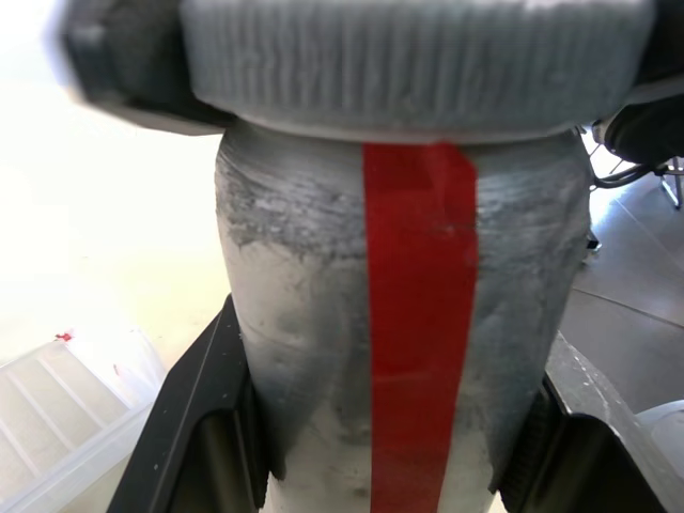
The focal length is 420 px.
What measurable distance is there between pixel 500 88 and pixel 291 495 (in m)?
0.068

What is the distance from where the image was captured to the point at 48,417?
0.180m

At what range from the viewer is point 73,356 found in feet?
0.688

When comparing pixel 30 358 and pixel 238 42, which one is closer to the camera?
pixel 238 42

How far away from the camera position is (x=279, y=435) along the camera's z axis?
63mm

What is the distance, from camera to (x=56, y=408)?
18.4 centimetres

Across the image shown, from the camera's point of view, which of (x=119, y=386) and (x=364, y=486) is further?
(x=119, y=386)

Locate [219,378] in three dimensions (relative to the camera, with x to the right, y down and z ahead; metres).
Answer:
(-0.018, 0.017, 0.061)

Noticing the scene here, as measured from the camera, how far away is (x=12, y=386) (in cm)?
19.4

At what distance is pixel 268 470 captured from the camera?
2.75 inches

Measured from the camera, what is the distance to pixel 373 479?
0.061 metres

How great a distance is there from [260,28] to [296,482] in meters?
0.064

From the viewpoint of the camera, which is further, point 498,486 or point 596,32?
point 498,486

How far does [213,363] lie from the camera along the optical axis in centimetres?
6.3

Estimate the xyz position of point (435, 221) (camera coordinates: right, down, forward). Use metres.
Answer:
(0.012, -0.005, 0.056)

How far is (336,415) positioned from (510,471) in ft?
0.101

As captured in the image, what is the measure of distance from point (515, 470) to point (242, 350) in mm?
46

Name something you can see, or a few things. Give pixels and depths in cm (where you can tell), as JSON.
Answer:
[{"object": "jar", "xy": [401, 353]}, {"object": "box", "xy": [64, 428], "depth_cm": 17.6}]
